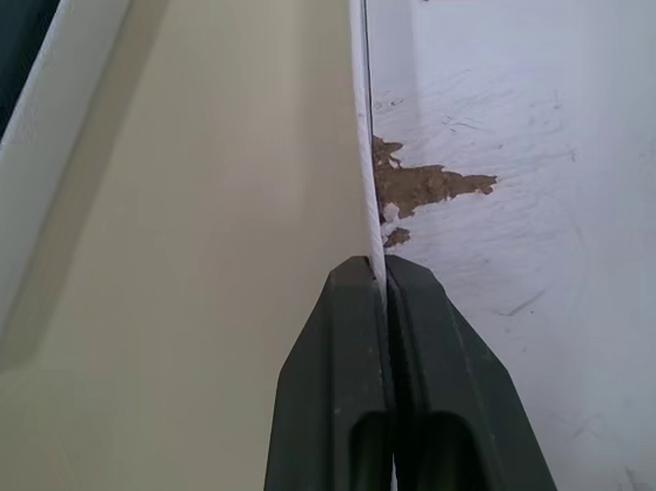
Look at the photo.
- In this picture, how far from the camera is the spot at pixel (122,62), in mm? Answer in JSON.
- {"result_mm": 132}
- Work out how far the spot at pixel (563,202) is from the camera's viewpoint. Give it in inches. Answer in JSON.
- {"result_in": 4.3}
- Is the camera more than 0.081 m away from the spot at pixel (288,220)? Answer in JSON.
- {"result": true}
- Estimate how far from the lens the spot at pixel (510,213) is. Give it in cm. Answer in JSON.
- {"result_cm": 11.0}
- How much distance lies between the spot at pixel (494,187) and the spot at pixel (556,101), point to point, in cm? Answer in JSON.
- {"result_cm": 2.8}
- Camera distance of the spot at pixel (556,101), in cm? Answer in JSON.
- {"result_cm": 11.5}
